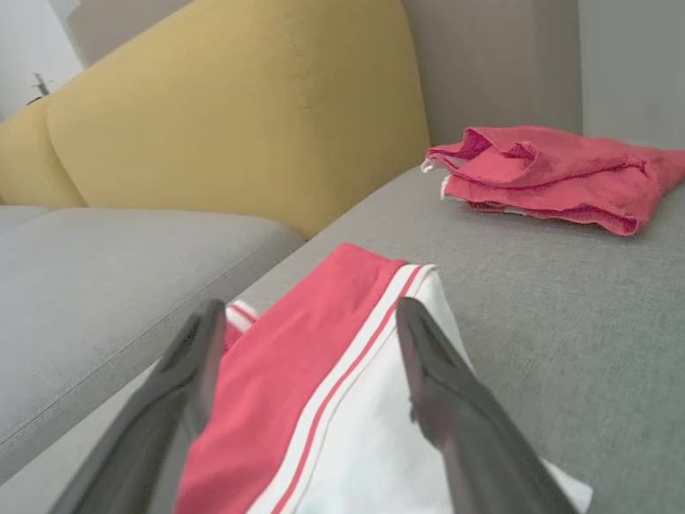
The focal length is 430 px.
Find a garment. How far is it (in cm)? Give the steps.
Pixel: (538, 172)
Opposite edges: (427, 158), (665, 193)
Size in the image = sqrt((665 - 427)^2 + (193 - 158)^2) = 241 px
Actual size ≈ 18.7 cm
Distance = focal length * actual size / size in the image = 430 * 18.7 / 241 = 33.4 cm
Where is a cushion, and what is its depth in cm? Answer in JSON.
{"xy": [39, 308], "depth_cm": 58.7}
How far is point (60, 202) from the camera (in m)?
1.55
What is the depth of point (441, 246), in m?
0.35
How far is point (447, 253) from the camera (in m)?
0.34
